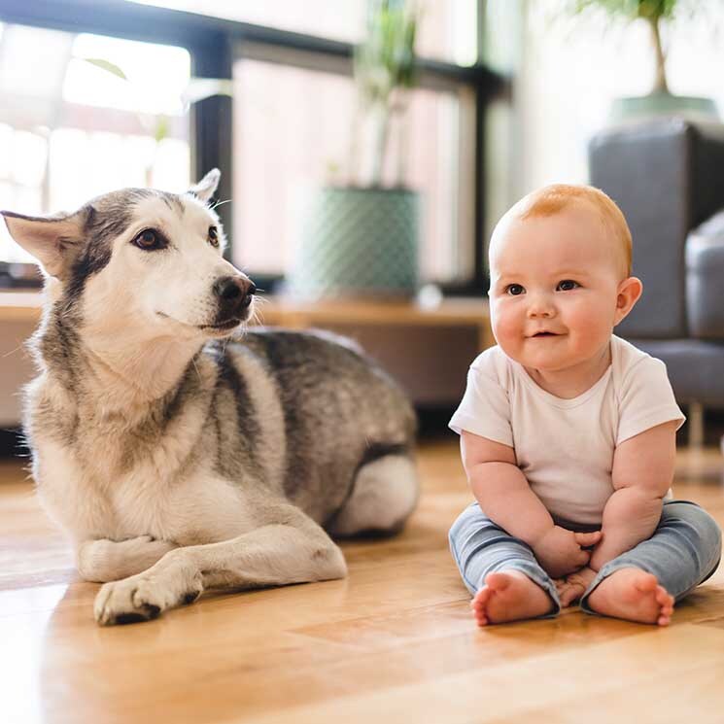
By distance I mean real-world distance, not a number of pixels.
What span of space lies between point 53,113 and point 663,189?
2.13 meters

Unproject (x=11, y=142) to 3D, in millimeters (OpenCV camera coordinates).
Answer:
(-1215, -760, 3578)

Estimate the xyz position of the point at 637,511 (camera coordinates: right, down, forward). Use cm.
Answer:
(40, 22, 149)

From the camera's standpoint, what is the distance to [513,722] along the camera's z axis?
1.02 m

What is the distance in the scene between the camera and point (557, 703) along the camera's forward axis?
1.08 meters

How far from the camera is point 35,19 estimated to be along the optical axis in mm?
3557

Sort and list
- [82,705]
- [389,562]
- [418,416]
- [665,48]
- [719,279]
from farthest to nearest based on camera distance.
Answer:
[418,416], [665,48], [719,279], [389,562], [82,705]

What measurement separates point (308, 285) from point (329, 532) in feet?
6.20

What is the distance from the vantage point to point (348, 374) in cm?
223

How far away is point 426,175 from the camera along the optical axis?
193 inches

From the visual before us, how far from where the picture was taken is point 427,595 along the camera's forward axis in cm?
160

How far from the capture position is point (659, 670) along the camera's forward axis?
46.9 inches

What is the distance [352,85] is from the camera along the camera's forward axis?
4.54 meters

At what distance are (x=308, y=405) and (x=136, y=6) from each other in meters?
2.27

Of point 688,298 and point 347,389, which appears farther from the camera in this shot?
point 688,298

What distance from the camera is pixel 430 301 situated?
4410mm

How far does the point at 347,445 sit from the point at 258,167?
2402 mm

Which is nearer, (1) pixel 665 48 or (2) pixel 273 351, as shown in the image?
(2) pixel 273 351

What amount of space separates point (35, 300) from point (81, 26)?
3.97ft

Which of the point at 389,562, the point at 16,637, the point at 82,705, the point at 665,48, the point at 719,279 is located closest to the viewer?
the point at 82,705

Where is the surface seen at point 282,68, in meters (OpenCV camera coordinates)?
(-0.33, -1.23, 4.34)

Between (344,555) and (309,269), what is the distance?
2088 millimetres

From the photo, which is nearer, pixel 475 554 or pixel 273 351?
pixel 475 554
